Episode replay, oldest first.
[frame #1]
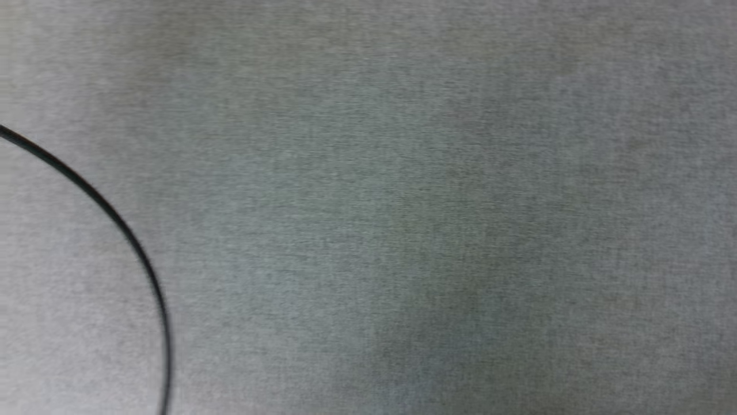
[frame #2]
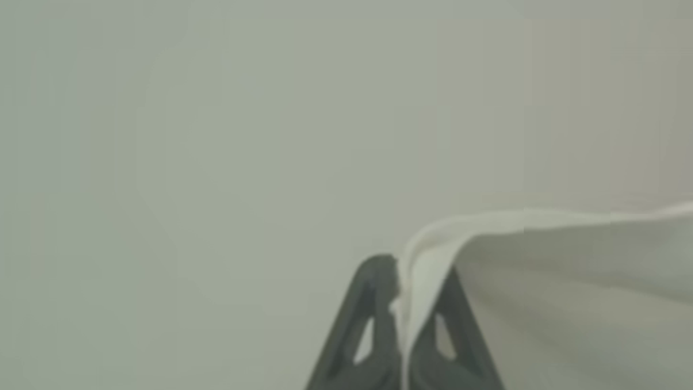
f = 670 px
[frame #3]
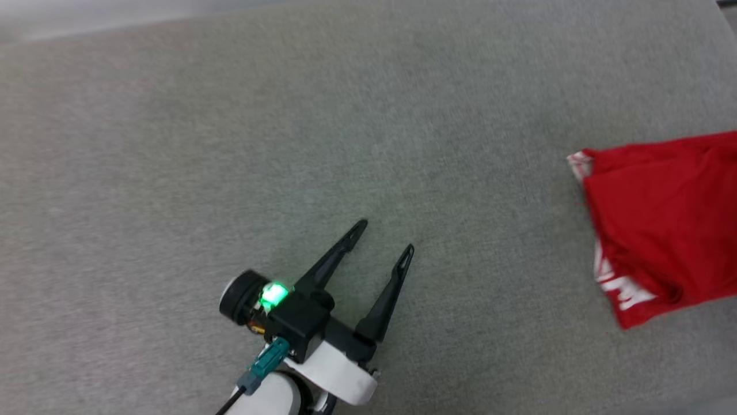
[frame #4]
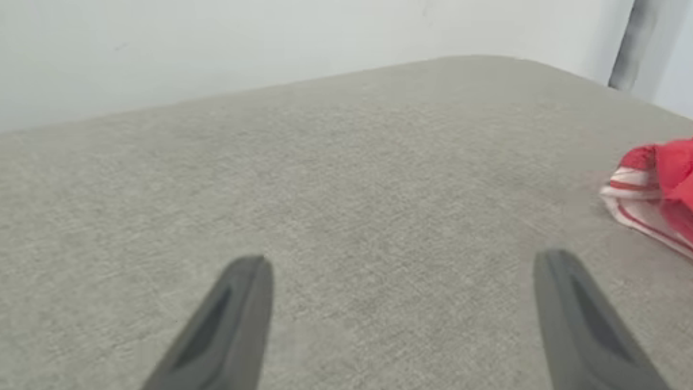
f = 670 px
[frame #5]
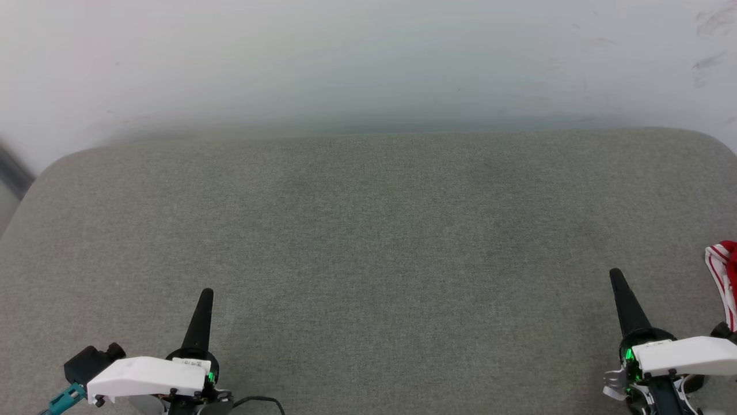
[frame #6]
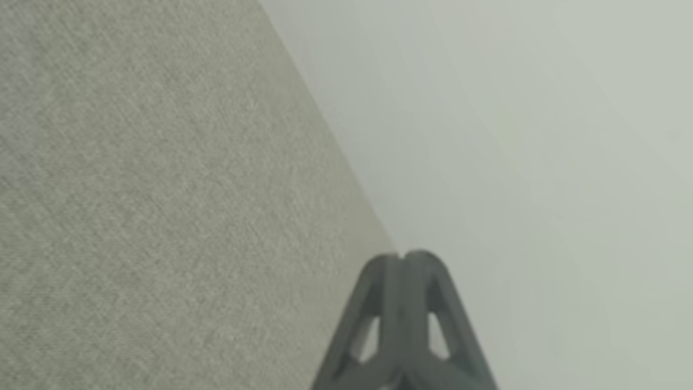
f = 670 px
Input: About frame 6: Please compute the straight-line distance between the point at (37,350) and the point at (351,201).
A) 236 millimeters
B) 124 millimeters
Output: A
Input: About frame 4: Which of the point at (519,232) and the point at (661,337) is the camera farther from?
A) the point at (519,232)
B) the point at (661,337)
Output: A
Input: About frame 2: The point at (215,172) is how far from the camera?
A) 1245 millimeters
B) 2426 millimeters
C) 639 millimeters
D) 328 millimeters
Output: D
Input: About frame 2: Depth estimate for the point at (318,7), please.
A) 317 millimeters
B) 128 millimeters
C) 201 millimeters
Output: A
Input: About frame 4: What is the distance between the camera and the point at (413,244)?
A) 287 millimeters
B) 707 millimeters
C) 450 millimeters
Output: A
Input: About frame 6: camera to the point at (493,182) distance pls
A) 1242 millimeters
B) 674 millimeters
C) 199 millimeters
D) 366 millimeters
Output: B
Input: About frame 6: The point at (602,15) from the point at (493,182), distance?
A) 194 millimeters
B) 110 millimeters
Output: A
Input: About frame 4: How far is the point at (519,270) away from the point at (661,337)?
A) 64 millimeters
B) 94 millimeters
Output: A
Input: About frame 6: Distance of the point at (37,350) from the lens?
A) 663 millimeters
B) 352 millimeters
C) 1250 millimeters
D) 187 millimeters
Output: D
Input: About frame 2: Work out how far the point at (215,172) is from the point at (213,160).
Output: 6 millimeters
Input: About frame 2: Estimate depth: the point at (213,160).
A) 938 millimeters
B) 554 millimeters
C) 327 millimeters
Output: C
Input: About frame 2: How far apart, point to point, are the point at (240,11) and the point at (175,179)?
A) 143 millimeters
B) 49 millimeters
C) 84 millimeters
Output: C
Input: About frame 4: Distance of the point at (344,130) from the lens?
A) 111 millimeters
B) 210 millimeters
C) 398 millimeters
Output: C
